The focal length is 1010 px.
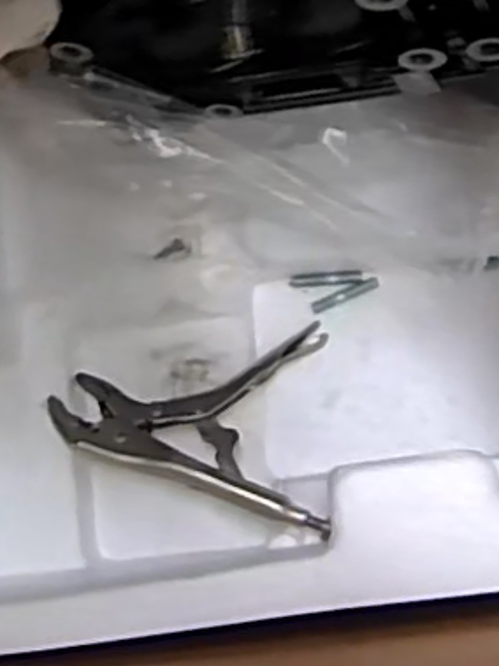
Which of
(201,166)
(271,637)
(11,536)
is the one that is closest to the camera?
(271,637)

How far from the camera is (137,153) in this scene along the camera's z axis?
21.12 inches

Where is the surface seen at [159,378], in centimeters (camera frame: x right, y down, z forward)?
(-5.7, 2.9, 63.4)

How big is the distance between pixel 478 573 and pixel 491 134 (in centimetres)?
28.5

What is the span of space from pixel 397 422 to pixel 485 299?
0.316 ft

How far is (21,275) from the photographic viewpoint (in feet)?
1.982

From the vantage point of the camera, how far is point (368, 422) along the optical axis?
631 mm

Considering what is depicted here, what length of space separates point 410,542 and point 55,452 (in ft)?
0.797

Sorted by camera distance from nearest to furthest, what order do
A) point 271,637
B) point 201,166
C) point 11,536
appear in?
point 271,637 → point 201,166 → point 11,536

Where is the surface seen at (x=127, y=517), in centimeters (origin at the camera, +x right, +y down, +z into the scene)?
(-7.6, 11.5, 62.3)

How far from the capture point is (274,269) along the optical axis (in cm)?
63.2

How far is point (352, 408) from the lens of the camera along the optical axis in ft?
2.082

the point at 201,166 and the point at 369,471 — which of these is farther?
the point at 201,166

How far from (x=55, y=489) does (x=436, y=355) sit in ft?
0.822

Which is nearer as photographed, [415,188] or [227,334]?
[415,188]

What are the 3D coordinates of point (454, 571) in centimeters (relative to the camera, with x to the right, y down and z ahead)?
(9.2, 10.8, 44.4)

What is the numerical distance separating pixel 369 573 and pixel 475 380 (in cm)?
22.1

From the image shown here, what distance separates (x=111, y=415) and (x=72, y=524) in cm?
6.9

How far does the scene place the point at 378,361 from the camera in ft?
2.092

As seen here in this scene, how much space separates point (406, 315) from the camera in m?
0.639

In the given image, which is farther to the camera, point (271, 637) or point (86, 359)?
point (86, 359)

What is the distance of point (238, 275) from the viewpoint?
0.629m

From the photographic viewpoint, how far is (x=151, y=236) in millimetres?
619
